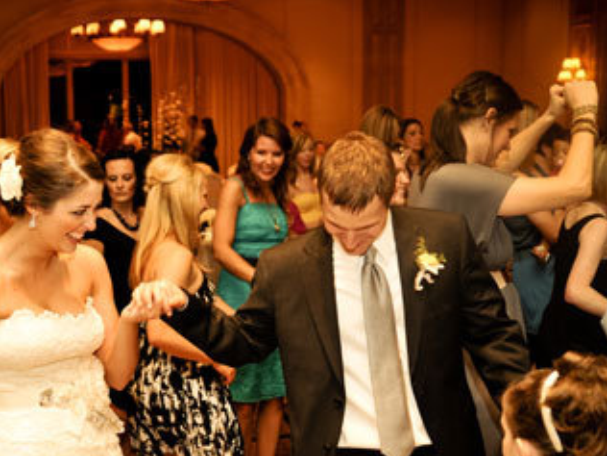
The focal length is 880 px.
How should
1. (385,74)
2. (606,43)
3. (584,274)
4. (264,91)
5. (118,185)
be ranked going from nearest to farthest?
(584,274) < (118,185) < (606,43) < (385,74) < (264,91)

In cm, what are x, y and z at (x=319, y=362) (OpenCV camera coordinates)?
(4, 31, 204)

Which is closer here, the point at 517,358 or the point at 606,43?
the point at 517,358

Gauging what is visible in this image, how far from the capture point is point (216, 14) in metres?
12.1

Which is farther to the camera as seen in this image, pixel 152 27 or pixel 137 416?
pixel 152 27

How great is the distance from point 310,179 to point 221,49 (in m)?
10.5

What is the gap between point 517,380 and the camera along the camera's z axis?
6.83 feet

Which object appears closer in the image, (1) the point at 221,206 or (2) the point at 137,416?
(2) the point at 137,416

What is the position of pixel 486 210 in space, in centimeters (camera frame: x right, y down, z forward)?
(52, -5, 257)

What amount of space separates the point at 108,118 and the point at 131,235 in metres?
11.2

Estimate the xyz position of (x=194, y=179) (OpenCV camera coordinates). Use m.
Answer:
(-0.39, -0.17, 3.12)

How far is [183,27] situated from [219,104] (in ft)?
4.67

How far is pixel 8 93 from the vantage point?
49.2ft

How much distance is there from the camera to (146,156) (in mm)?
6027

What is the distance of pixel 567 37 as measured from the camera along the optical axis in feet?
38.8

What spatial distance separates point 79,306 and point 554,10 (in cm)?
1116

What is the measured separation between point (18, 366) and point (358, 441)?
2.90 ft

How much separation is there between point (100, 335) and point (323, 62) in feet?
35.2

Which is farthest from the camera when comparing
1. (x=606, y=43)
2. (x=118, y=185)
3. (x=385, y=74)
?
(x=385, y=74)

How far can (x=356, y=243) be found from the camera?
6.61 feet

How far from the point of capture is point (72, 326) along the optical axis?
226cm

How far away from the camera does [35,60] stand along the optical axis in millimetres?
15162

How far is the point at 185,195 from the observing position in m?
3.07
